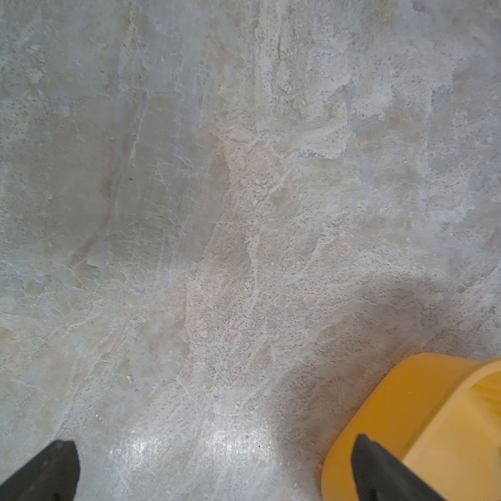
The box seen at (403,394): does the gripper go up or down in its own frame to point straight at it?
down
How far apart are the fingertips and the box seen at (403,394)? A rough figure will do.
0.15 m
